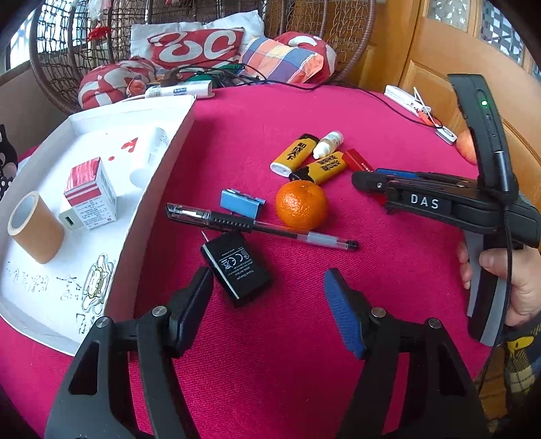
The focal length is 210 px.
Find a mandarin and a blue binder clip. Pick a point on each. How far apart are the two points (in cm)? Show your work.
Mandarin: at (302, 204), depth ~ 14.4 cm
Blue binder clip: at (241, 203), depth ~ 16.0 cm
Gap in the image plane ~ 4.5 cm
Depth gap = 16.0 - 14.4 = 1.6 cm
Total distance = sqrt(gap in the image plane**2 + depth gap**2) = sqrt(4.5**2 + 1.6**2) = 4.8 cm
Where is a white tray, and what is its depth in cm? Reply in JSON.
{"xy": [159, 189], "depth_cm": 15.7}
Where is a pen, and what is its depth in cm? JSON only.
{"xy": [260, 228], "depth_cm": 14.3}
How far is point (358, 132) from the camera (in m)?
0.29
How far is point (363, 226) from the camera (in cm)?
17.3
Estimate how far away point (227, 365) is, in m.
0.10
